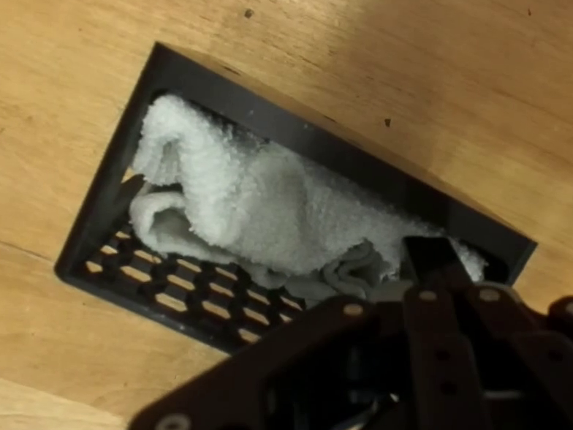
**Question:** Find the depth of the black basket seen at column 313, row 142.
(1) 0.159 m (2) 0.326 m (3) 0.078 m
**Answer:** (1)

**Question:** The spot at column 420, row 413 is it farther from camera than the spot at column 43, row 269?
(1) Yes (2) No
**Answer:** (2)

**Question:** What depth would a depth sensor at the camera report for the spot at column 536, row 198?
(1) 0.515 m (2) 0.302 m (3) 0.878 m (4) 0.177 m
**Answer:** (2)

**Question:** distance camera the spot at column 567, row 395
(1) 0.045 m (2) 0.080 m
**Answer:** (2)

**Question:** camera to the spot at column 61, row 327 distance pls
(1) 0.319 m (2) 0.504 m
**Answer:** (1)

**Question:** What depth does the camera see the spot at column 272, row 3 at?
(1) 0.275 m (2) 1.310 m (3) 0.600 m
**Answer:** (1)

